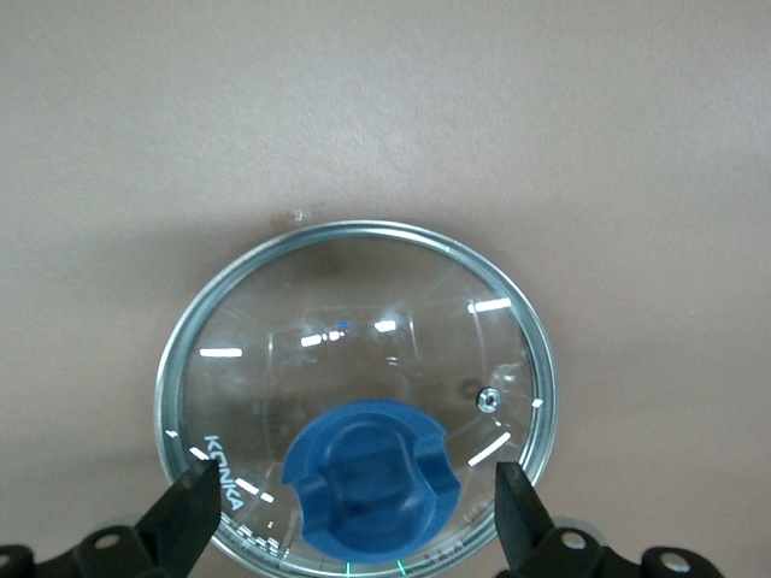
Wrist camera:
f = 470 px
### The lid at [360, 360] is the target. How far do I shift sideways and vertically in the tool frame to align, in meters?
It's 0.002 m to the left and 0.030 m up in the gripper's frame.

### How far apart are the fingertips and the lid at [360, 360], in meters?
Distance is 0.050 m.

